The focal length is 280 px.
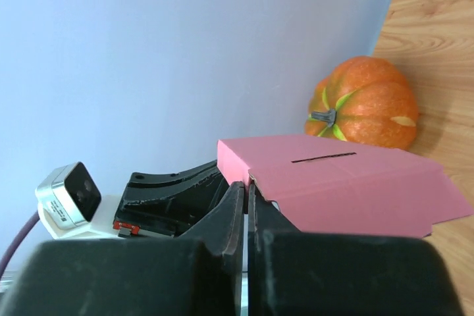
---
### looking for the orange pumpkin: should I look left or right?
right

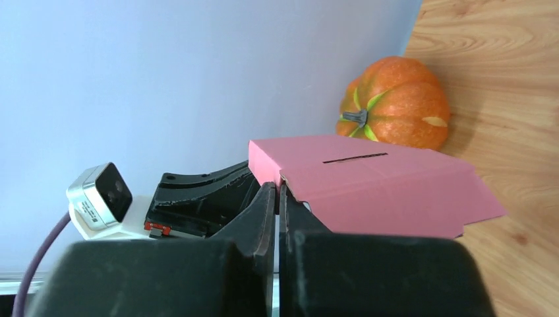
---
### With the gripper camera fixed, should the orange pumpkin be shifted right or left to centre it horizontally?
left

